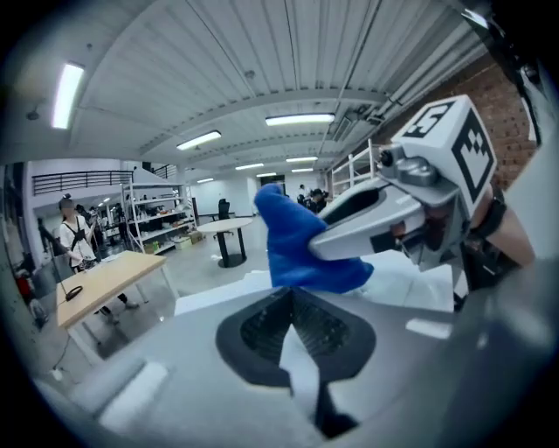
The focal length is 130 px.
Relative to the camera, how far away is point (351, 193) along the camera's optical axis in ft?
0.450

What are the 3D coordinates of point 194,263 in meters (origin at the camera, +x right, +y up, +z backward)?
(-1.783, -0.839, -2.236)

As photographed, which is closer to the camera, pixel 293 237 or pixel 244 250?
pixel 293 237

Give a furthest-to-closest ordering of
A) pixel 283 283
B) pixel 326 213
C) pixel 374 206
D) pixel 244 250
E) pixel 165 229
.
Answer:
pixel 165 229
pixel 244 250
pixel 326 213
pixel 283 283
pixel 374 206

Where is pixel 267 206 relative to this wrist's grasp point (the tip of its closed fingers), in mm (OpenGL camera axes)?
(-23, 67, -6)

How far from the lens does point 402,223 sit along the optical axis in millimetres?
76

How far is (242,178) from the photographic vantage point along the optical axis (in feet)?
16.992

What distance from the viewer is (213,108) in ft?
5.533

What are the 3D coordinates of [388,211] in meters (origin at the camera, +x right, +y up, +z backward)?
(0.080, 0.008, -0.085)

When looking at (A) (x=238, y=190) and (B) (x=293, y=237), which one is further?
(A) (x=238, y=190)

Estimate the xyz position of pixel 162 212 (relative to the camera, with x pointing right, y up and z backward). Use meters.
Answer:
(-3.192, 0.246, -2.685)

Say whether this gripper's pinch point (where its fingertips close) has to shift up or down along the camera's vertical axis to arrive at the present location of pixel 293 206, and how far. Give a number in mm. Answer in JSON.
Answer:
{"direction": "up", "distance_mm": 67}

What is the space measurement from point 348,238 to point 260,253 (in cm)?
267.8

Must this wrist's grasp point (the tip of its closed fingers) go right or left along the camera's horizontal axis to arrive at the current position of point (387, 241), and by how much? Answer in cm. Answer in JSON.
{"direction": "right", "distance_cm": 7.1}

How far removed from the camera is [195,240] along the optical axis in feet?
11.459

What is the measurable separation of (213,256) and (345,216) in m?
2.976

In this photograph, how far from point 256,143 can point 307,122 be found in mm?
1619

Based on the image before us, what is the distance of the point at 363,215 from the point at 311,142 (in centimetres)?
418.6

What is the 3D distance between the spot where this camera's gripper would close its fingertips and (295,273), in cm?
1.1

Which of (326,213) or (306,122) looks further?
(306,122)

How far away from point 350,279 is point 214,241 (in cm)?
408.0

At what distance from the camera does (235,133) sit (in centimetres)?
277.3

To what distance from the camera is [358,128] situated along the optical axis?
2.253 metres

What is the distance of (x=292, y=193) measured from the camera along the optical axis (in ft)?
18.396

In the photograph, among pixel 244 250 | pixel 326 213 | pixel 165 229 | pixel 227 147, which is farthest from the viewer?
pixel 227 147

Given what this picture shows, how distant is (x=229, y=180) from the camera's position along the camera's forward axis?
5216mm
